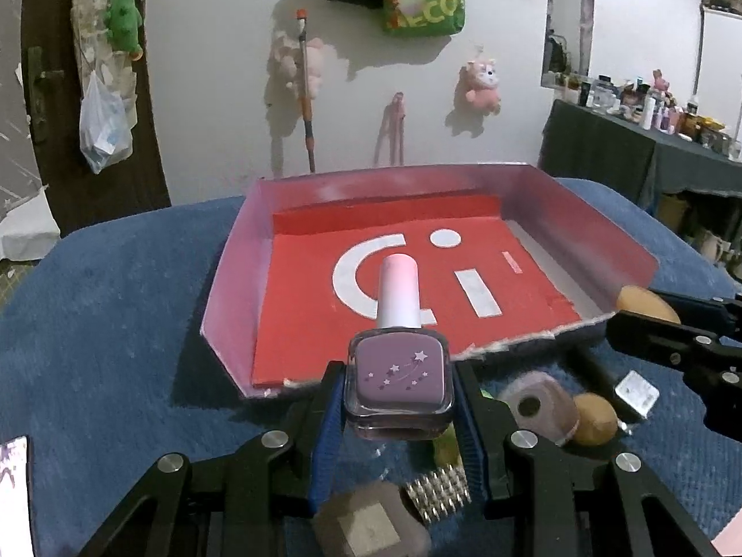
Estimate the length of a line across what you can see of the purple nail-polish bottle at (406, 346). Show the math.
Real span ~ 3.3 cm
Edge pixels: (349, 346), (447, 346)
Apparent span = 447 - 349 = 98 px
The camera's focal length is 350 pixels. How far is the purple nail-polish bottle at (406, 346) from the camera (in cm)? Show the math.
Distance = focal length * real span / apparent span = 350 * 3.3 / 98 = 11.8 cm
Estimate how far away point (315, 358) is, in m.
0.236
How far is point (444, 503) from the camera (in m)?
0.144
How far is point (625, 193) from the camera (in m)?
1.125
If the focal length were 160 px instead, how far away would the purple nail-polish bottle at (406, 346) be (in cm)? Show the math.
Distance = focal length * real span / apparent span = 160 * 3.3 / 98 = 5.4 cm
